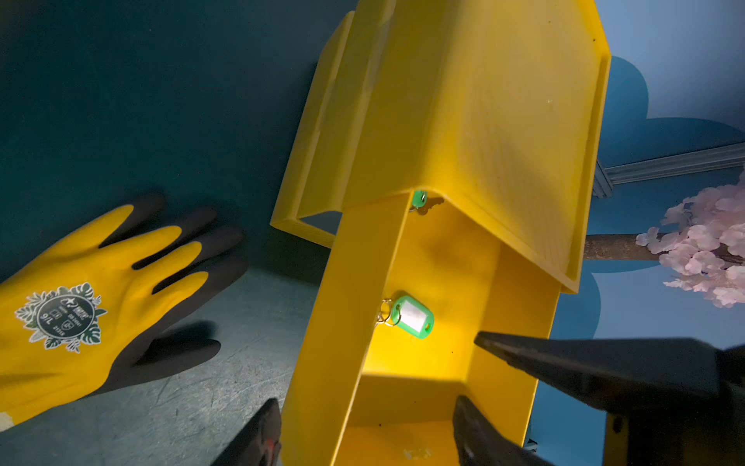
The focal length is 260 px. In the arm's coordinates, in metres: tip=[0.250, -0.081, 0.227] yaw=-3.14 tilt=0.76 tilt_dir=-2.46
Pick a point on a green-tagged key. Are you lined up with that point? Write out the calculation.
Green-tagged key: pixel (412, 316)
Spot straight below the gripper: (343, 377)
Offset right in the image: about 0.085 m
Offset up in the image: about 0.001 m
Image right, in the arm's axes = (cos(yaw), sin(yaw)) = (cos(-3.14), sin(-3.14)) = (-1.000, -0.002)
Image up, in the arm's axes = (-sin(yaw), cos(yaw)) = (0.002, -1.000)
Move = offset right * image right + offset up * image up = 0.085 * (-1.000, -0.002) + 0.001 * (0.002, -1.000) = (-0.085, -0.001) m
Goal = tip + move = (0.250, -0.081) + (-0.085, -0.001) = (0.165, -0.082) m
Length of the move = sqrt((-0.085)^2 + (-0.001)^2) = 0.085 m
Lined up (within 0.02 m)? 0.085 >= 0.02, so no
